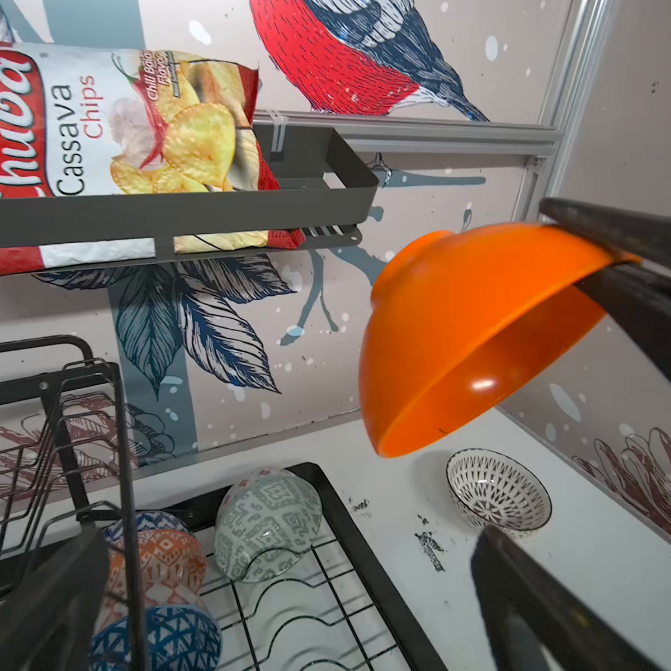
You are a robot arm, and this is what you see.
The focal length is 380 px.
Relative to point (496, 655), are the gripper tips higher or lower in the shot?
Higher.
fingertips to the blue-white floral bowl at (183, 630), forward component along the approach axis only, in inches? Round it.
4in.
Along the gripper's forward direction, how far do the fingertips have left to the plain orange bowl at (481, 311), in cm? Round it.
4cm.
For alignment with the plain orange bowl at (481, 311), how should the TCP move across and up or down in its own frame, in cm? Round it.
6cm right, 4cm up.
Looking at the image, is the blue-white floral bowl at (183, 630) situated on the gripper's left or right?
Left.
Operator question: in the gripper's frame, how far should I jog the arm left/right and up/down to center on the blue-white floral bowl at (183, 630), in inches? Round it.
3in left, 9in down.
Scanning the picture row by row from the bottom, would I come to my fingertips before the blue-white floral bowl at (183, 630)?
No.
